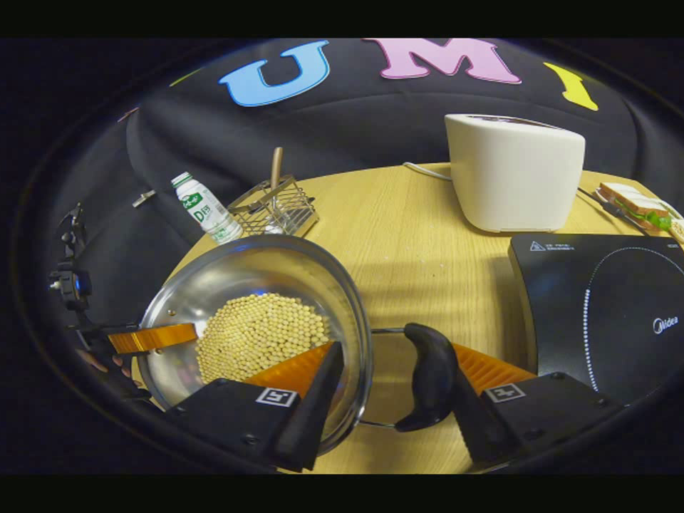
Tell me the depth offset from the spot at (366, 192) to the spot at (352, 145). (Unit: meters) 0.153 meters.
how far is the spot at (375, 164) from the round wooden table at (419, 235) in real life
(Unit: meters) 0.471 meters.
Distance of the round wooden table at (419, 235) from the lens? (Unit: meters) 0.287 meters.
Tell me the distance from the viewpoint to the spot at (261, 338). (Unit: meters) 0.202 meters.
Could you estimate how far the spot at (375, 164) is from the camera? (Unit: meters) 0.642 meters.
